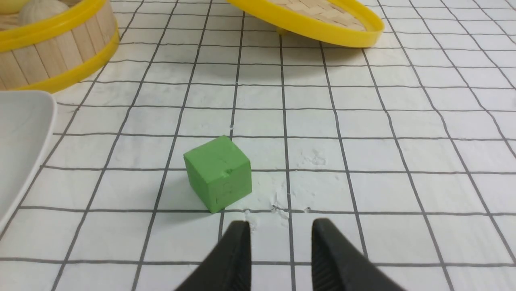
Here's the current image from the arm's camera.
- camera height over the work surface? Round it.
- The camera is at 8 inches.
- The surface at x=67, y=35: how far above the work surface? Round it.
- Its height is 2 inches.
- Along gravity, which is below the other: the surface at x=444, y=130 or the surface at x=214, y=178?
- The surface at x=444, y=130 is lower.
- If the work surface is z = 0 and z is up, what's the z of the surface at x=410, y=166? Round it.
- Its height is 0 inches.
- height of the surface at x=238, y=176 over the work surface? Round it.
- Its height is 1 inch.
